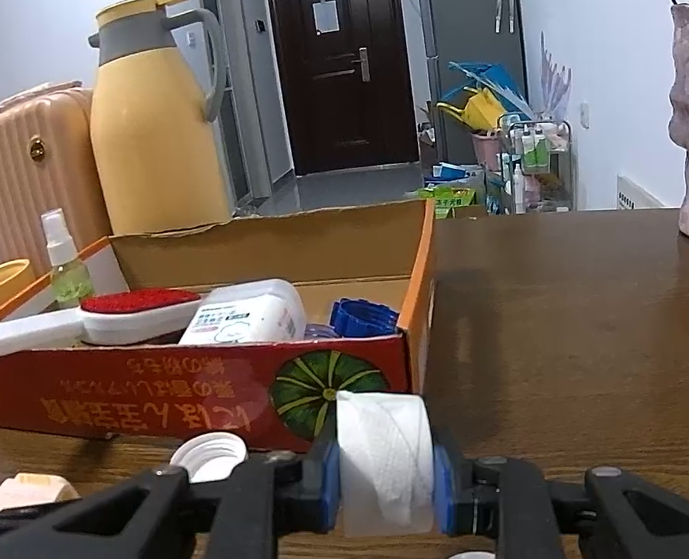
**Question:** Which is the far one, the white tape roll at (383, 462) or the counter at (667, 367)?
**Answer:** the counter

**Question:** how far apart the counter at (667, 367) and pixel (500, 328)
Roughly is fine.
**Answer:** approximately 12 centimeters

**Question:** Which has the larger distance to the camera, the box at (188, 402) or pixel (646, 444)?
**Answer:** the box at (188, 402)

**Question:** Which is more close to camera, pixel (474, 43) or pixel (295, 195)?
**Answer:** pixel (474, 43)

